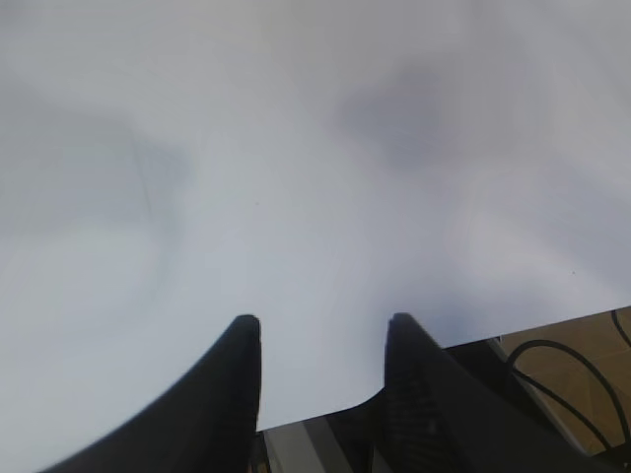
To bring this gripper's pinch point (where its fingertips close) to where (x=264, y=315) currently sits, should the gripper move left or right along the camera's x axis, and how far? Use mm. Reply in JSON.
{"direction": "left", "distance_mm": 32}

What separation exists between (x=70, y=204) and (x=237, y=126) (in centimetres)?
9.6

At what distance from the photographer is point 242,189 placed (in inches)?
10.69

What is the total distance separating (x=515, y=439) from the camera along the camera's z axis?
6.9 centimetres

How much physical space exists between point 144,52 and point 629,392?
1.42m

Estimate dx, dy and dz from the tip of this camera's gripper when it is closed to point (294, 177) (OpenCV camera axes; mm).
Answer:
(-14, -56, 157)

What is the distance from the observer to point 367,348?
294mm

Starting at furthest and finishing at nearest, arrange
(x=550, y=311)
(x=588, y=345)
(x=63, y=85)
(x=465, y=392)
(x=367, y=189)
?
(x=588, y=345) → (x=550, y=311) → (x=367, y=189) → (x=63, y=85) → (x=465, y=392)

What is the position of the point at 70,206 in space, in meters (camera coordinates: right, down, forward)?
(-0.127, -0.008, 0.254)

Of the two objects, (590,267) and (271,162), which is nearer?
(271,162)

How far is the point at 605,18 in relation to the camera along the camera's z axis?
313 mm

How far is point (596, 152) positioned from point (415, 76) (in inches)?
5.26

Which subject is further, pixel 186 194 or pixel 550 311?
pixel 550 311

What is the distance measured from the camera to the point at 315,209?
0.28 metres

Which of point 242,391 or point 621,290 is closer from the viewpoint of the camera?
point 242,391

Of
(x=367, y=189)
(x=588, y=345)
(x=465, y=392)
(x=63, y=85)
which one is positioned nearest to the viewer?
(x=465, y=392)

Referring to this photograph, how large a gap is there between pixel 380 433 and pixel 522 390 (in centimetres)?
18.4

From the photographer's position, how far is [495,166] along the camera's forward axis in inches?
11.95

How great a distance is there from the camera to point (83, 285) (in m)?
0.26

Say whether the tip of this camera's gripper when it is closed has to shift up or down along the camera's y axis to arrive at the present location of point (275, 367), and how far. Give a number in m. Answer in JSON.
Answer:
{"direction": "down", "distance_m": 0.053}

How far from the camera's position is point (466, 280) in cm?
30.5

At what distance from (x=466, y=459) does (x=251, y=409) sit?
0.179ft

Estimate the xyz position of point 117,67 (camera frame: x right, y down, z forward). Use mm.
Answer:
(-103, -80, 254)

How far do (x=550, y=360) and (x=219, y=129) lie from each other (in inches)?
46.61

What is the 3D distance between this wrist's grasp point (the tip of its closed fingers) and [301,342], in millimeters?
169

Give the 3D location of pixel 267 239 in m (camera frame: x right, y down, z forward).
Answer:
(-0.027, 0.011, 0.276)

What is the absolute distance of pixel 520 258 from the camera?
0.31 meters
